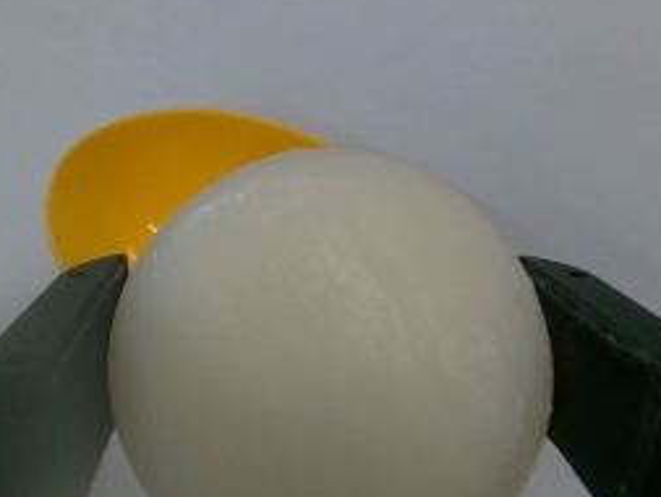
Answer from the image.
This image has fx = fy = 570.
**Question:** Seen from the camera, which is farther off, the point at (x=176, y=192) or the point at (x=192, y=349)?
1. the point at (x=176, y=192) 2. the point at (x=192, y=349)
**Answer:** 1. the point at (x=176, y=192)

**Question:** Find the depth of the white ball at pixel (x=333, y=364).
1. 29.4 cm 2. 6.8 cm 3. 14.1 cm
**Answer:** 2. 6.8 cm

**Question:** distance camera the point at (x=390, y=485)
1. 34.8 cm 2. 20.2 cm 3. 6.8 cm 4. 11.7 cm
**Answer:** 3. 6.8 cm

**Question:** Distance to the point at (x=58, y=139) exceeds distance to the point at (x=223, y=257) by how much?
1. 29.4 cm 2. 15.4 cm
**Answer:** 2. 15.4 cm

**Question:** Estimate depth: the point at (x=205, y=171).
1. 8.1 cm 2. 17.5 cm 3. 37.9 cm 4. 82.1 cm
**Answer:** 2. 17.5 cm

